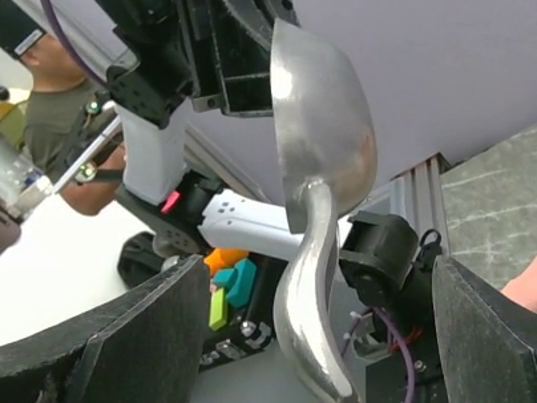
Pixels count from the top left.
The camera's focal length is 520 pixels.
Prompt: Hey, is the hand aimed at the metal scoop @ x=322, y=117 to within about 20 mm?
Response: Yes.

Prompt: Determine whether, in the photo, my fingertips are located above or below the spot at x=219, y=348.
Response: The fingertips appear above the spot at x=219, y=348 in the photo.

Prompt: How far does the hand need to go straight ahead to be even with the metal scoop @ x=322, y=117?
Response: It's 2.8 in.

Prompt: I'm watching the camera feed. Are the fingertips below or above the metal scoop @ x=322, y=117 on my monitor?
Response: The fingertips appear below the metal scoop @ x=322, y=117 in the picture.

